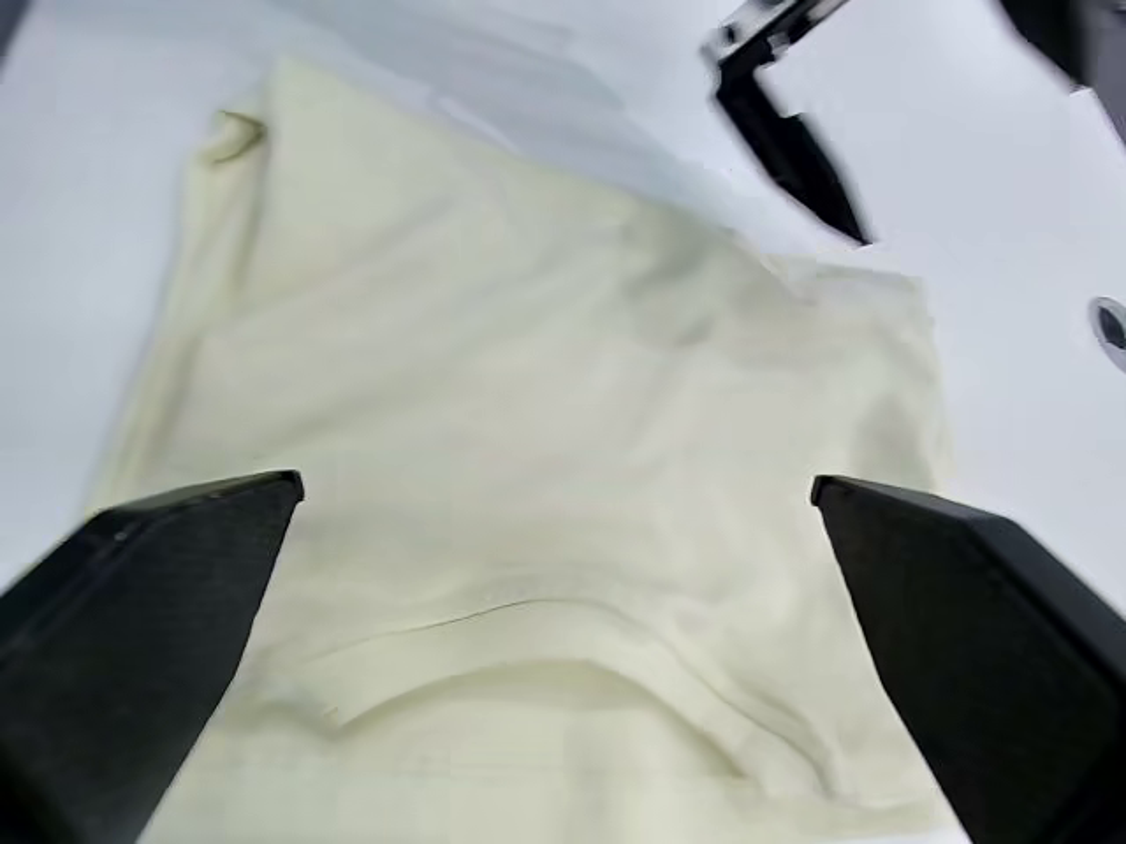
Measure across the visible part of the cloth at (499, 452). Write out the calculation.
Physical size: about 32.0 cm
Opposite edges: (111, 452), (943, 452)
Size in pixels = 943 - 111 = 832 px
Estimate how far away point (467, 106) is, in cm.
23.9
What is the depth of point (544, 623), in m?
0.164
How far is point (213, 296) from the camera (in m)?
0.169
